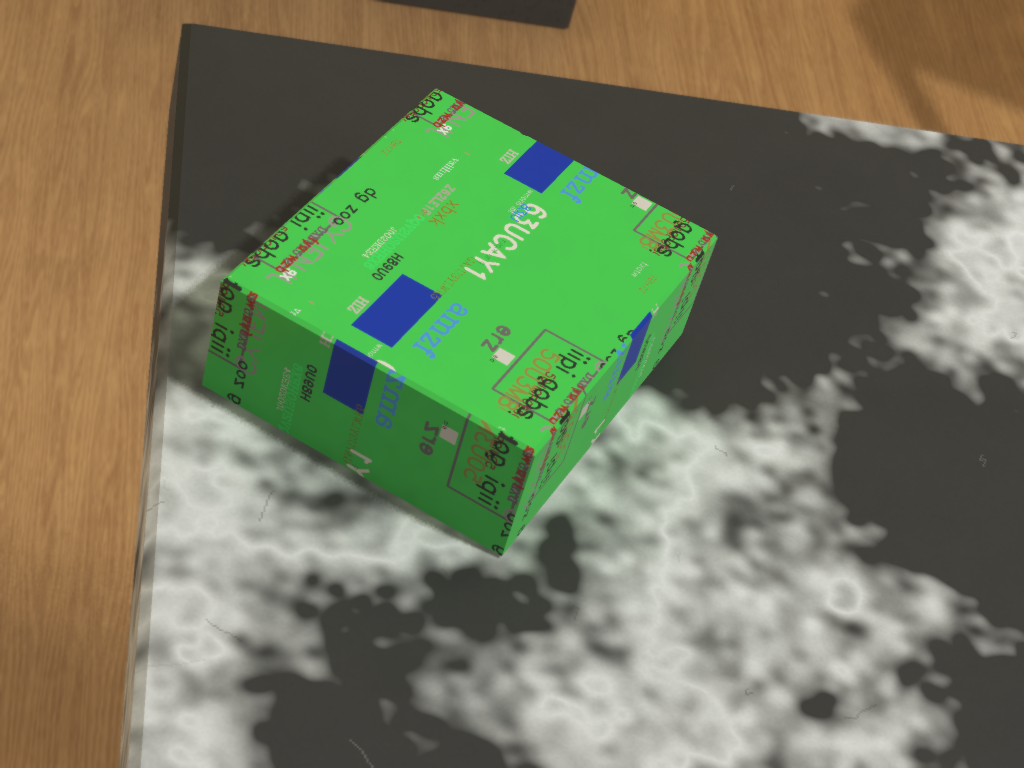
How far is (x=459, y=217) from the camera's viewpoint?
46.4 cm

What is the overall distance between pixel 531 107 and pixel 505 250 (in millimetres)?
94

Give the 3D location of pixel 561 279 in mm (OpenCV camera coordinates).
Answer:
(10, -21, 457)

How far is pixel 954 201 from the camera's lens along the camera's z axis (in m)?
0.556

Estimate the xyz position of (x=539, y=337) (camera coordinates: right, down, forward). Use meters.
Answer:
(0.005, -0.009, 0.444)

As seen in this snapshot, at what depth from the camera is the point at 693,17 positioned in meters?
2.262

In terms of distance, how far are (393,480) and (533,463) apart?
33mm

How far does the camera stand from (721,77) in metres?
2.200

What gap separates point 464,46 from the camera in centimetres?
214.4

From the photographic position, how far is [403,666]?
16.43 inches

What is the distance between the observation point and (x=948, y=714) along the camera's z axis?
43.8 cm

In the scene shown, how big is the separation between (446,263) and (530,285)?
0.017m

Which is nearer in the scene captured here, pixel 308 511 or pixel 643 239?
pixel 308 511

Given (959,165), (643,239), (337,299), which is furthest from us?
(959,165)

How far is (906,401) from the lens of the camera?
19.67 inches

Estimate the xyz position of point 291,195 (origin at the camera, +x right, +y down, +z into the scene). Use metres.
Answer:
(-0.048, -0.041, 0.503)

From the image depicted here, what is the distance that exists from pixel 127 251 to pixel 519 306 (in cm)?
143.3

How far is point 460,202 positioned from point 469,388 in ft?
0.175

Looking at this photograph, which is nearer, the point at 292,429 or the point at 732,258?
the point at 292,429

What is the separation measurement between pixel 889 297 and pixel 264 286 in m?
0.158

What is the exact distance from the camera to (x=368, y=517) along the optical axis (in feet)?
1.447

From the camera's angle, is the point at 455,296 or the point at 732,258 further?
the point at 732,258

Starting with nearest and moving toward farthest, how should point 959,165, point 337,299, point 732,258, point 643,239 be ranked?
1. point 337,299
2. point 643,239
3. point 732,258
4. point 959,165
